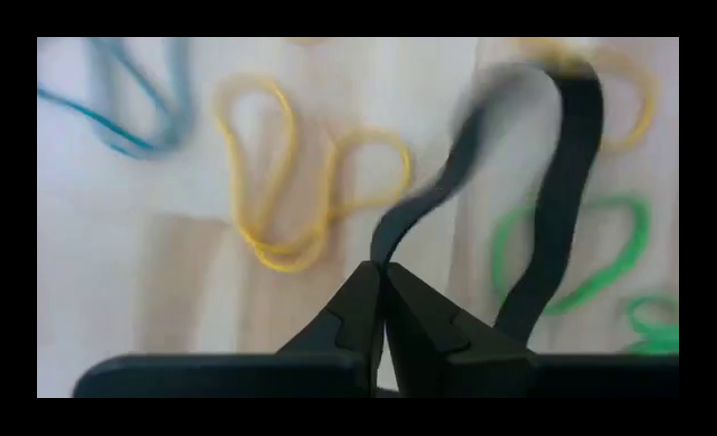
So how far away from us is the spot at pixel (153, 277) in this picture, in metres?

0.152

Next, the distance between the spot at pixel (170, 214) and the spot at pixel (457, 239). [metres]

0.121

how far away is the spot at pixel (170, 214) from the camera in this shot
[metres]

0.151

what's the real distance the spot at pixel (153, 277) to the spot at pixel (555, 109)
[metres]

0.182

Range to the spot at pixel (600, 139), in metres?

0.153

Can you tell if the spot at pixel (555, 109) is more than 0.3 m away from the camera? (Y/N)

N

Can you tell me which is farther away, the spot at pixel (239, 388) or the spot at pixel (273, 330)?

spot at pixel (273, 330)

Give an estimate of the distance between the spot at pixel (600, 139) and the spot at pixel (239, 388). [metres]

0.170

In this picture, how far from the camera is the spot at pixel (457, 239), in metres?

0.154

